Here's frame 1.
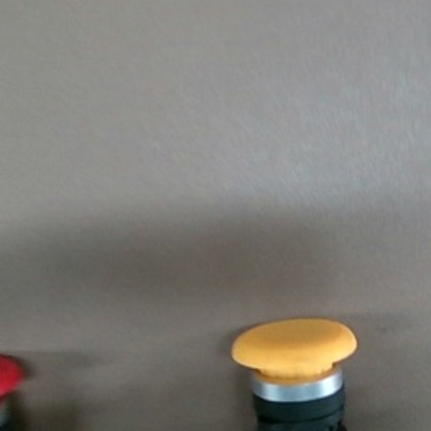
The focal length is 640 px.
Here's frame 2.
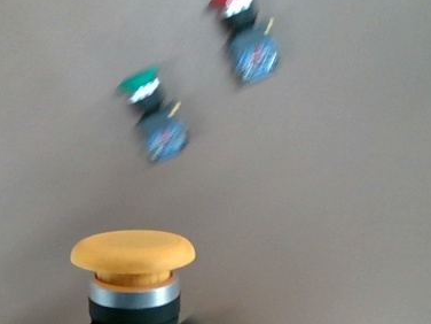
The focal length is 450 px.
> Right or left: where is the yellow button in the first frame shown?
Right
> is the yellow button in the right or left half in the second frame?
Left
